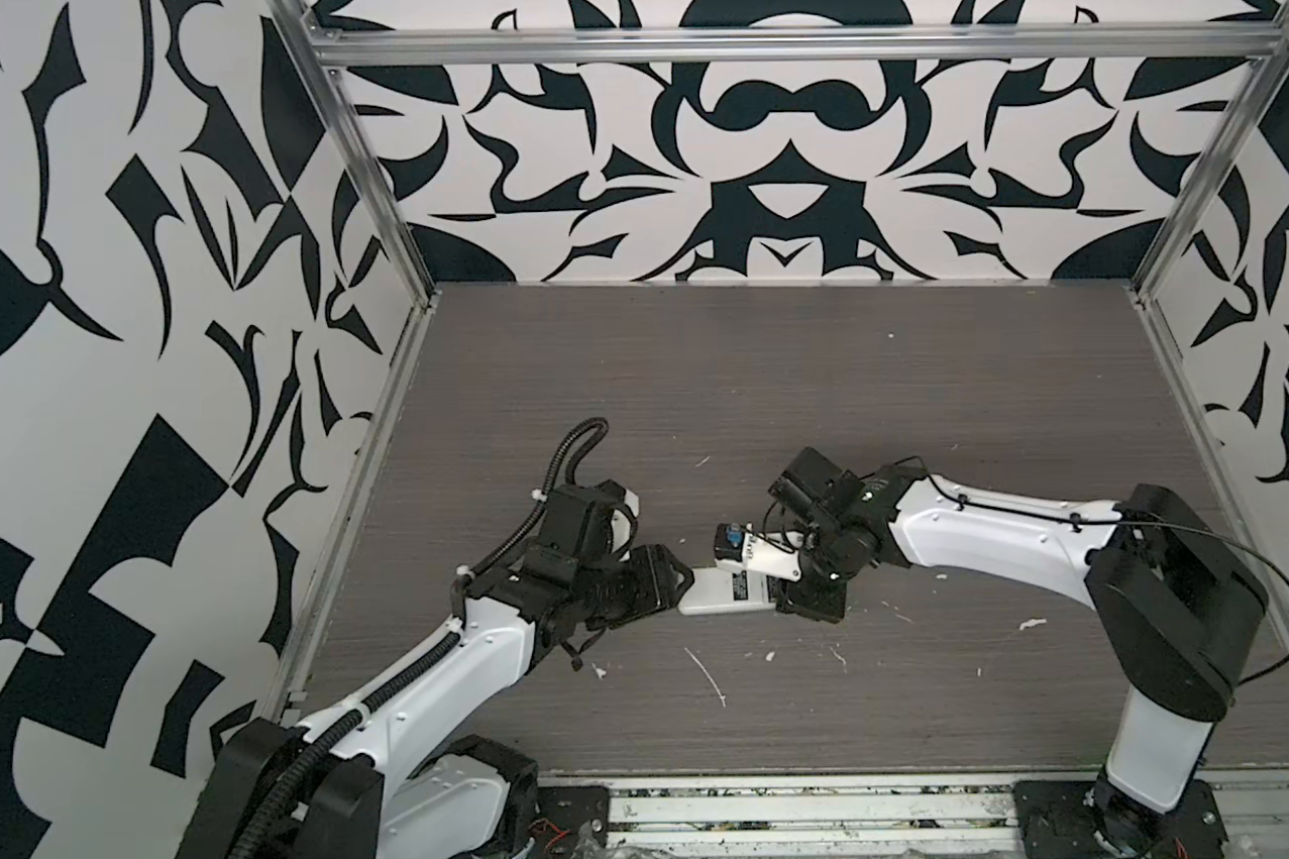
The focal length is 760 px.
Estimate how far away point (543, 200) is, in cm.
114.2
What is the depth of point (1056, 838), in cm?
74.2
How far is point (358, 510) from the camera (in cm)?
103.6
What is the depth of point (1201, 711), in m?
0.48
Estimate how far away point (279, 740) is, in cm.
43.4
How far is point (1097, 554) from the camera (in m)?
0.50
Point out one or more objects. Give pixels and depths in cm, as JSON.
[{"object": "aluminium frame rail", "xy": [819, 46], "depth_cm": 93.5}]
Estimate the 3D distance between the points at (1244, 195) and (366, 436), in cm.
127.8
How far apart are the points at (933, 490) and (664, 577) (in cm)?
30.6
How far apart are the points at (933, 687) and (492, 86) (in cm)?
92.0
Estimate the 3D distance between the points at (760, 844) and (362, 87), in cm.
100.5
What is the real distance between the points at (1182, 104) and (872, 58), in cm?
42.8
